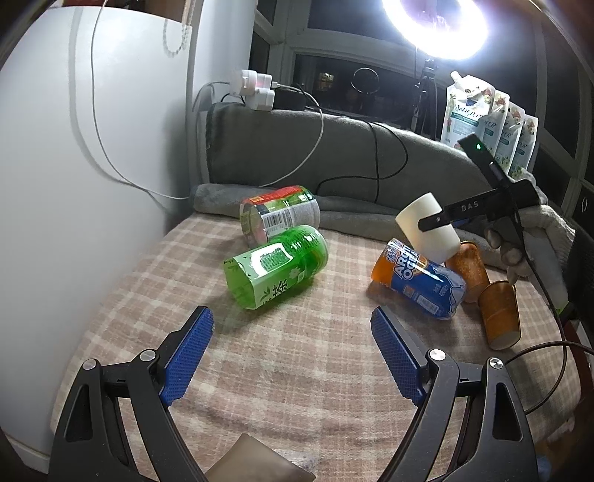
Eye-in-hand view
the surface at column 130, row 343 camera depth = 179 mm
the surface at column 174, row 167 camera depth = 395 mm
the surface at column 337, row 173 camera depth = 395 mm
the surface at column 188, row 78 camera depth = 331 mm
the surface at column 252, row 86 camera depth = 320 mm
